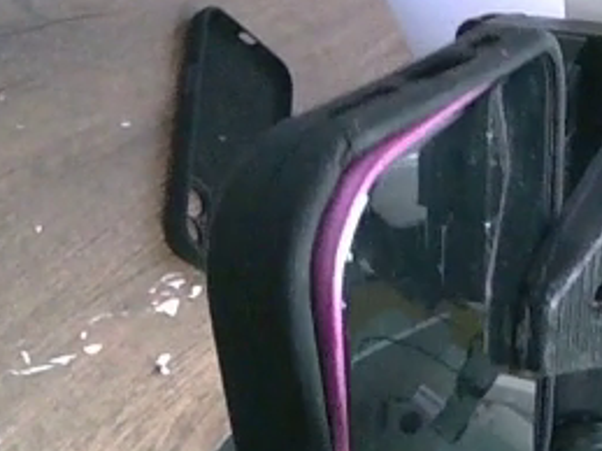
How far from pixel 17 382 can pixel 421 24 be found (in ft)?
1.685

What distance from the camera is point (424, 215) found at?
99mm

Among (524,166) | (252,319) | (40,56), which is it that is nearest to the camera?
(252,319)

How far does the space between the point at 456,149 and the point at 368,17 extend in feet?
1.949

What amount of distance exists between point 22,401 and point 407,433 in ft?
0.866

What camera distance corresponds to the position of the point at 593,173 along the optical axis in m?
0.154

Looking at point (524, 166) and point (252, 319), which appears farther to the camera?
point (524, 166)

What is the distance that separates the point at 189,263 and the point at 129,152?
5.8 centimetres

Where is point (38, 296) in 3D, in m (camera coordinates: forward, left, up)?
(0.363, 0.098, -0.026)

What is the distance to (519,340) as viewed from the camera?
0.448 feet

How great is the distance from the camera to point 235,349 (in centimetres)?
8.9

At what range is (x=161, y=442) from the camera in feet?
1.278

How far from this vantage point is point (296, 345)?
8.4 cm

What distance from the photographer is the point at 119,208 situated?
41.1cm

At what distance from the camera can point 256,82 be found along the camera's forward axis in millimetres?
517

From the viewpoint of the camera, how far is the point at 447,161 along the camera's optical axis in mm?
101

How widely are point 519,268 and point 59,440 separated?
0.258 m

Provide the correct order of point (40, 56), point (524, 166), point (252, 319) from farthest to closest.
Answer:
point (40, 56)
point (524, 166)
point (252, 319)

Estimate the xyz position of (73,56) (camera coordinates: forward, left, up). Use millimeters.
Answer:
(418, 99, 75)

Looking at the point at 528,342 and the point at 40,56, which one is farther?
the point at 40,56

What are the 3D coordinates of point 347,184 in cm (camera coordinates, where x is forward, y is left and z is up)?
(8.4, -0.4, 0.4)

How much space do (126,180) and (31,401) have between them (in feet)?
0.370

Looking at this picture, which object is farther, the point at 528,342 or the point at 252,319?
the point at 528,342
